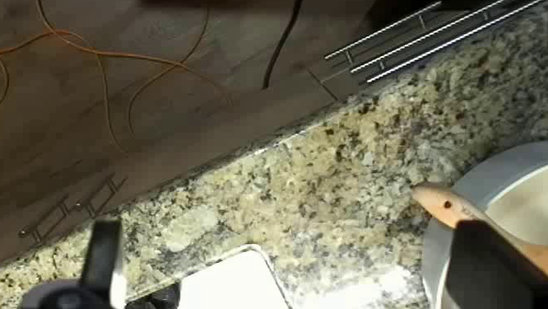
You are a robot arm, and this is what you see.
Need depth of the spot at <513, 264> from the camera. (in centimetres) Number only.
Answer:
14.1
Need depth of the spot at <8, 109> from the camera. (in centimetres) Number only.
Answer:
141.6
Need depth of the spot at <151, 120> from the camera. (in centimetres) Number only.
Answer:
143.1
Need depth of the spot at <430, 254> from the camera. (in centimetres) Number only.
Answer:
57.5
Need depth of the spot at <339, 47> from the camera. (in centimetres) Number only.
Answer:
140.8
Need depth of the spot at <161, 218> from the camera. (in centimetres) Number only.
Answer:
59.4
